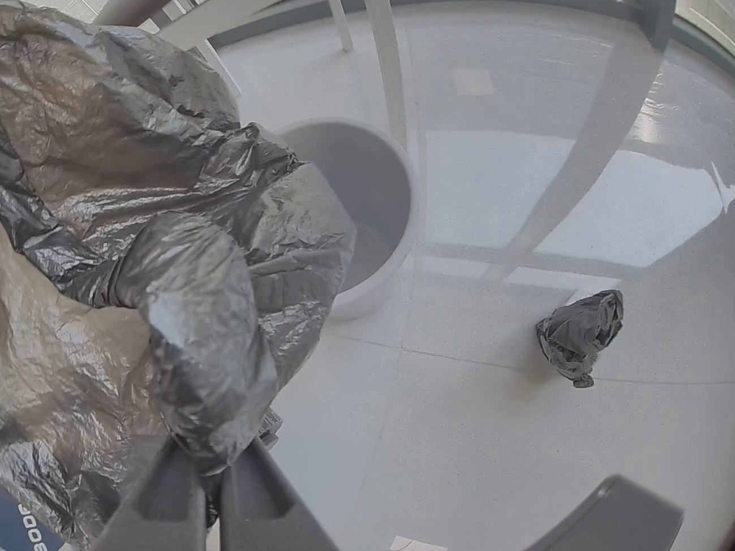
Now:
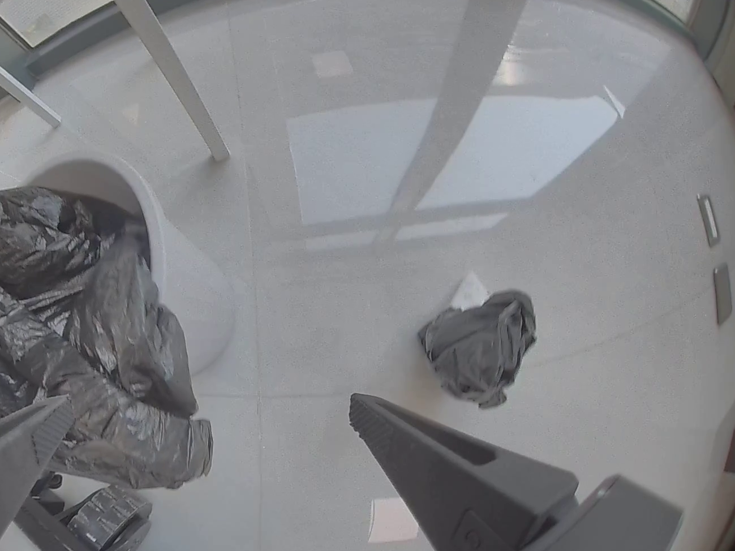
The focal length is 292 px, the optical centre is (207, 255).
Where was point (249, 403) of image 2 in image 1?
[392, 353]
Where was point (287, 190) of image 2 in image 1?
[451, 189]
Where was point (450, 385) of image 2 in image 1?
[557, 357]
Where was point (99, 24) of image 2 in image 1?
[281, 13]
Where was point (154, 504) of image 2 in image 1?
[279, 429]
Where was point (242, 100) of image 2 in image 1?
[418, 106]
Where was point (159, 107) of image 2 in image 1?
[342, 97]
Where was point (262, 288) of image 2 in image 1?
[421, 262]
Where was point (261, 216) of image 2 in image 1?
[427, 205]
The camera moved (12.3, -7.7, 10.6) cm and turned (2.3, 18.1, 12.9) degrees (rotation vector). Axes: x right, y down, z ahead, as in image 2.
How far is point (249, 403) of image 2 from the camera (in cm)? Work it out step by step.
In image 1: (392, 353)
Lens distortion: too large to triangulate
Depth: about 35.0 cm
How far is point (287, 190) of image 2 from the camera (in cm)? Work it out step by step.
In image 1: (451, 189)
Lens distortion: too large to triangulate
Depth: about 40.7 cm
